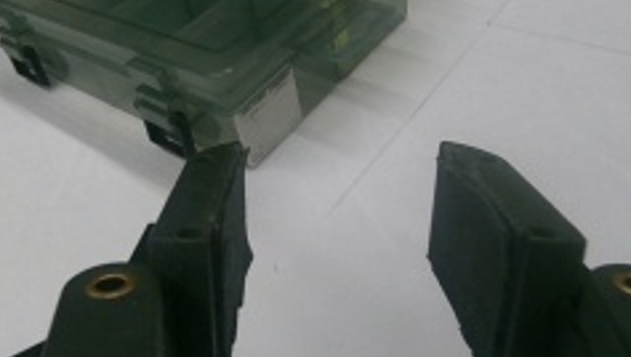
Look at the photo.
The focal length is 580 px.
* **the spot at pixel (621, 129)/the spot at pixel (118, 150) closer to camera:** spot at pixel (621, 129)
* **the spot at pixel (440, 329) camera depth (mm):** 181
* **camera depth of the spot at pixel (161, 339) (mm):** 62
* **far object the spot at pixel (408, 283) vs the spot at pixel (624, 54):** spot at pixel (624, 54)
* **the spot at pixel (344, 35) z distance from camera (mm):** 254
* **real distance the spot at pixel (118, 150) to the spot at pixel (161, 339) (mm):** 217
